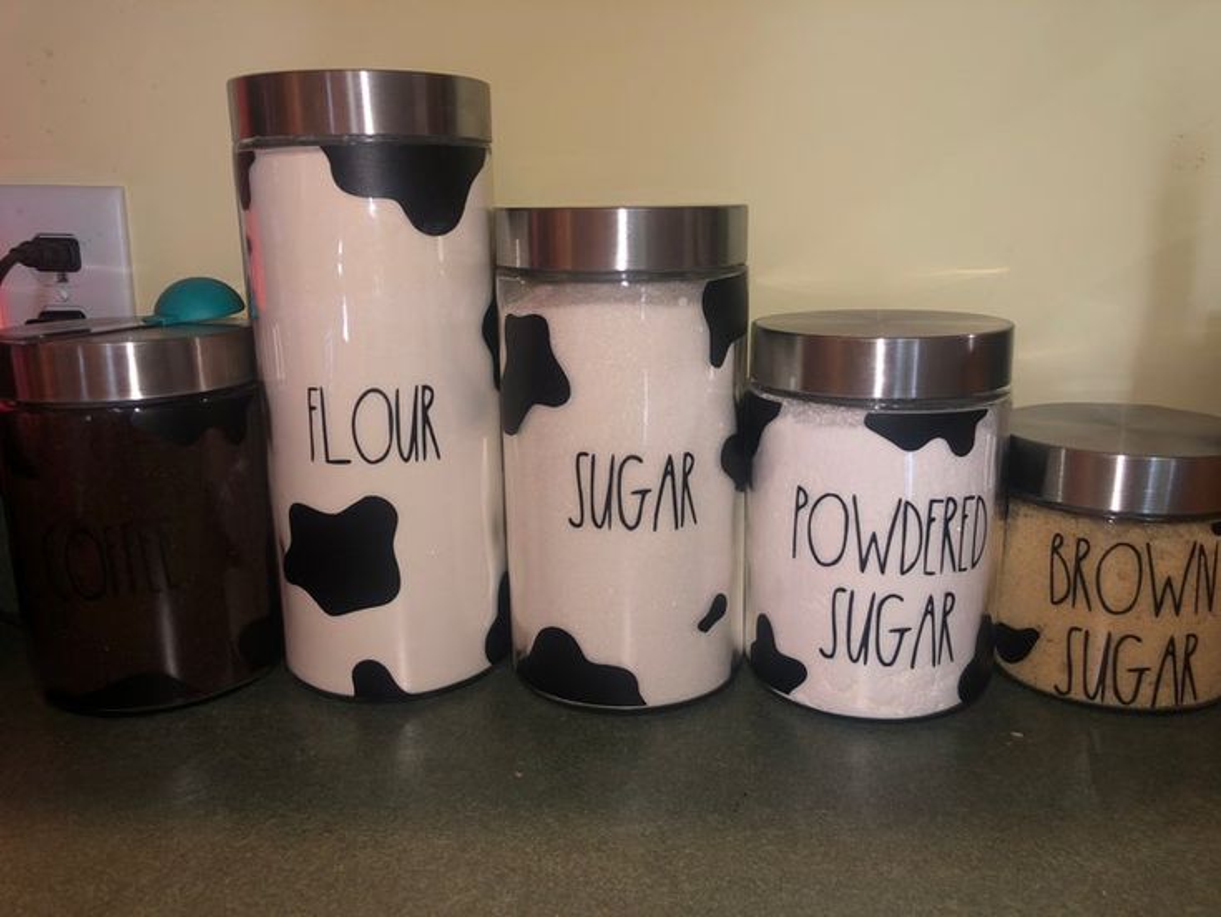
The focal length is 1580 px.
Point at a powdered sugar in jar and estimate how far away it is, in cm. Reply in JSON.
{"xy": [876, 507], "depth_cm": 65.4}
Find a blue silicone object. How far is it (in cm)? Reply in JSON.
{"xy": [195, 303], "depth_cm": 72.8}
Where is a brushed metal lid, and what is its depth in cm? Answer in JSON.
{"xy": [359, 107], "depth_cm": 64.1}
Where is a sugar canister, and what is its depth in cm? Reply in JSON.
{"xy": [622, 451], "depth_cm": 66.0}
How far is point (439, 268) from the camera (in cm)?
66.8
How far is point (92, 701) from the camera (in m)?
0.696
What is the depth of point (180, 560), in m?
0.687
